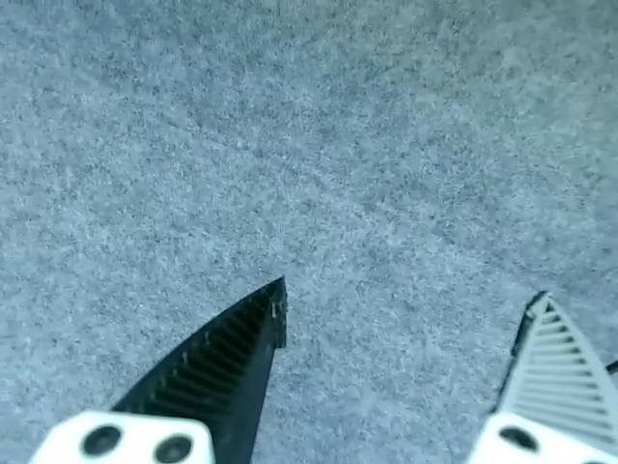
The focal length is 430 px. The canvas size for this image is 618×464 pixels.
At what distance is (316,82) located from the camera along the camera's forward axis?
0.194 metres

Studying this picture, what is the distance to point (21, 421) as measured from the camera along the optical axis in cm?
23.6

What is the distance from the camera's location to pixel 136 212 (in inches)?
8.40

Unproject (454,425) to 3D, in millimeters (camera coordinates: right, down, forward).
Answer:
(68, 89, 203)

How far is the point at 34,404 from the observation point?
23.3cm

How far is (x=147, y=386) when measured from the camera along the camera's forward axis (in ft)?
0.285

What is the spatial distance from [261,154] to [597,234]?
0.149 m

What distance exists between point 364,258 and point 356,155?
0.154 ft

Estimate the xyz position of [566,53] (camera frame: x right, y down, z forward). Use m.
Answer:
(0.106, -0.073, 0.179)

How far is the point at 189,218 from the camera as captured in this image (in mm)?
210

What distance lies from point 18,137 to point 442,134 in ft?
0.666

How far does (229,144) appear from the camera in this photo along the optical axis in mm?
203

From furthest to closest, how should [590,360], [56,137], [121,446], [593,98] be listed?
[56,137], [593,98], [590,360], [121,446]

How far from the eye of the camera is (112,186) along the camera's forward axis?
213 millimetres

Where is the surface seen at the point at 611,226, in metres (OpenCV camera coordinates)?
(0.127, -0.003, 0.184)

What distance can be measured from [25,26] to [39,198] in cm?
8.3

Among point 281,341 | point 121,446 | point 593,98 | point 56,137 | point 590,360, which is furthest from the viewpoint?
point 56,137

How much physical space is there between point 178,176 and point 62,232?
6.8cm

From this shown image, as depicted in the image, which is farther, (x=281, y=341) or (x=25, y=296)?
(x=25, y=296)

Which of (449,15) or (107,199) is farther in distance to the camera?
(107,199)

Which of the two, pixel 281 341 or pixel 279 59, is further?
pixel 279 59

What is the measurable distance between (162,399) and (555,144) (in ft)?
0.586

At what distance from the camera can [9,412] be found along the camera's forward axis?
236mm
